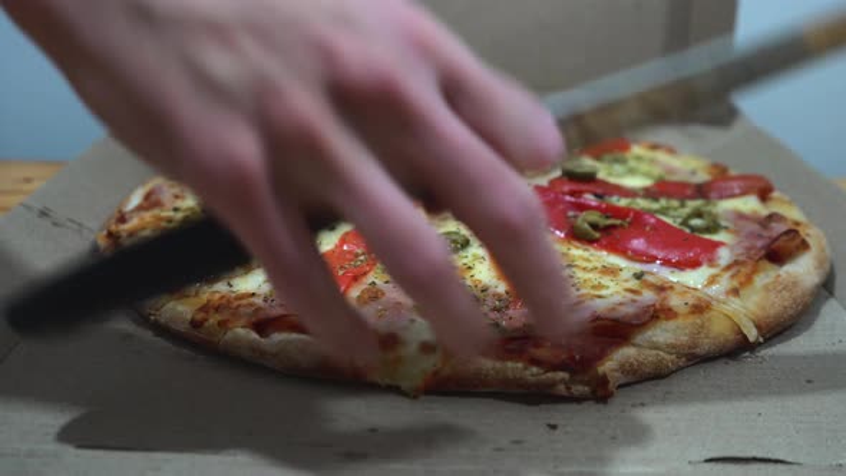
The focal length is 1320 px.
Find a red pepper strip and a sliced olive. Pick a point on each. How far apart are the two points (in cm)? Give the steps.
Red pepper strip: pixel (631, 235), depth ~ 57.5 cm
Sliced olive: pixel (594, 224), depth ~ 58.0 cm
Difference in the image plane ~ 1.6 cm
Depth difference = 58.0 - 57.5 = 0.5 cm
Straight-line distance = sqrt(difference in the image plane**2 + depth difference**2) = sqrt(1.6**2 + 0.5**2) = 1.7 cm
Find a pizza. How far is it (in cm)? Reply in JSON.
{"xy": [614, 248], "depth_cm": 56.8}
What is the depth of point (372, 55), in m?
0.325
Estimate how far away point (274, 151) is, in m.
0.324
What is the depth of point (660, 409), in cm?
50.0
